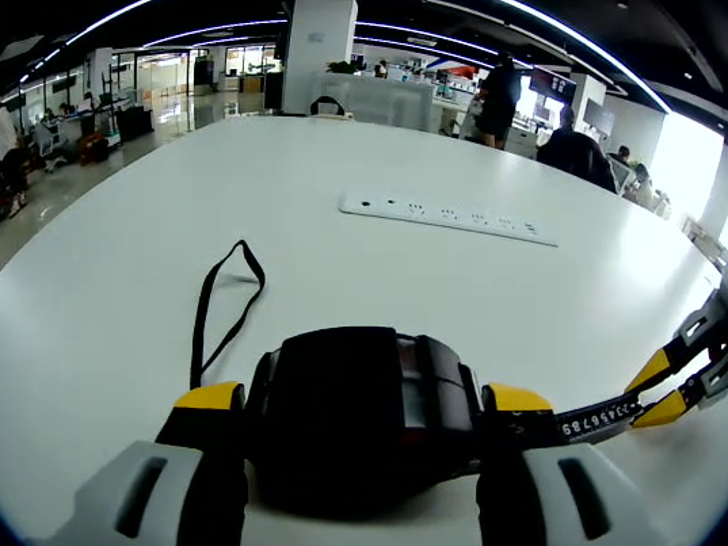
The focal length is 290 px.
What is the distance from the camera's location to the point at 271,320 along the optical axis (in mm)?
182

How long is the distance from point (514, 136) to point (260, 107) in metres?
4.13

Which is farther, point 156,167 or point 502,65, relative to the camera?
point 502,65

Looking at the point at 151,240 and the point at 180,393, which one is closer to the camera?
the point at 180,393

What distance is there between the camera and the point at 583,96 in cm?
358.0

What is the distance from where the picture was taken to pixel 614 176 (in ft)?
3.17

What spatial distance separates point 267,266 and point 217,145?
0.42 m

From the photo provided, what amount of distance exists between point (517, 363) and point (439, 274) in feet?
0.34

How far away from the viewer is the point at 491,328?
197 millimetres

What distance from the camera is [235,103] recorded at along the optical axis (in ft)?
13.45

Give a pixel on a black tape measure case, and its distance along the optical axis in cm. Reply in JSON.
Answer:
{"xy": [359, 411], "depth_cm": 6.6}

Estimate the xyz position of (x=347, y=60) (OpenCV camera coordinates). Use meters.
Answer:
(-0.312, -3.556, 3.818)

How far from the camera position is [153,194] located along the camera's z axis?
0.30 m

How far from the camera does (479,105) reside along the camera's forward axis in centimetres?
225.6

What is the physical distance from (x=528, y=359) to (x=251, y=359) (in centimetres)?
18.6

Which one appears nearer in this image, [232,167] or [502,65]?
[232,167]

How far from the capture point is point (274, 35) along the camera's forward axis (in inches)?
153.43

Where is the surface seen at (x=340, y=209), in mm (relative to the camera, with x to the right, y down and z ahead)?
(-26, -70, 310)
